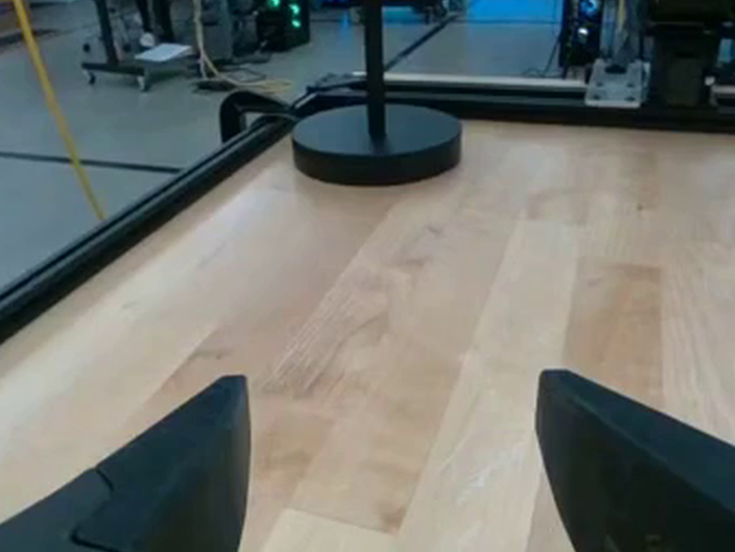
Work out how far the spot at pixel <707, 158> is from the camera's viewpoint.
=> The camera is 0.592 m from the spot at pixel <707, 158>.
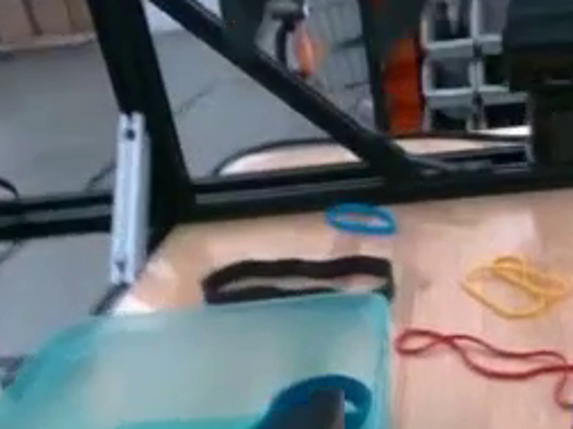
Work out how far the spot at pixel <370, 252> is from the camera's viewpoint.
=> The camera is 0.580 m from the spot at pixel <370, 252>.
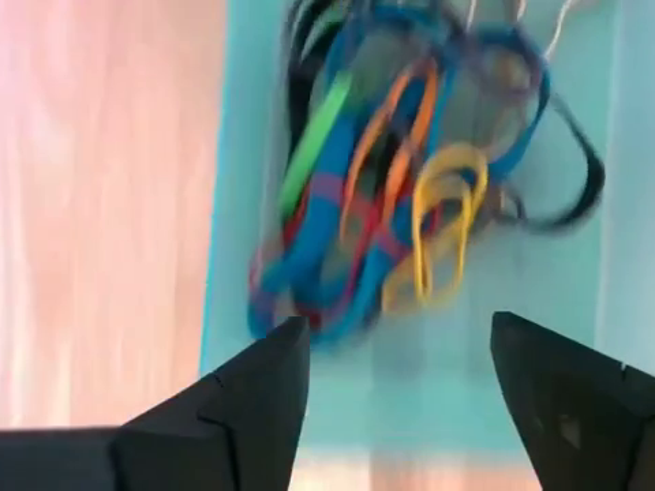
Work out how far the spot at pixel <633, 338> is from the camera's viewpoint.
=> The camera is 0.202 m from the spot at pixel <633, 338>.
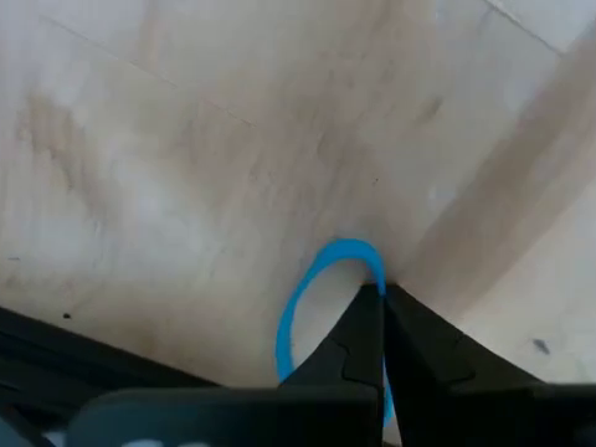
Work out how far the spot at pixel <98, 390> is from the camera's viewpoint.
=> The camera is 0.118 m from the spot at pixel <98, 390>.
